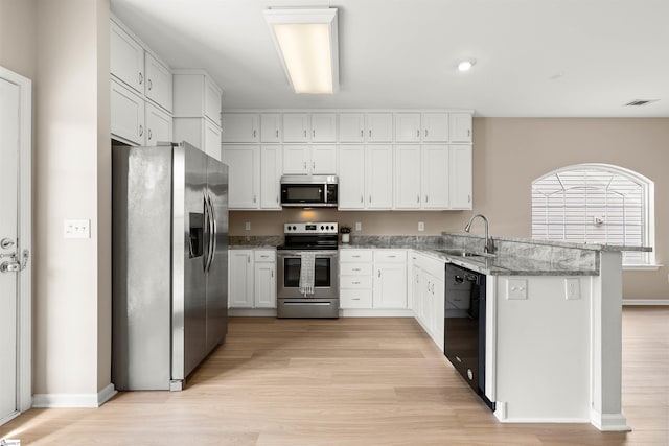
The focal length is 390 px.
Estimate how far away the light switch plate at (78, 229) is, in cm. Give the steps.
Endpoints: (63, 229), (90, 229)
Physical size ~ 17.3 cm
Apparent size = 90 - 63 = 27 px
Depth = focal length * physical size / apparent size = 390 * 17.3 / 27 = 249.9 cm
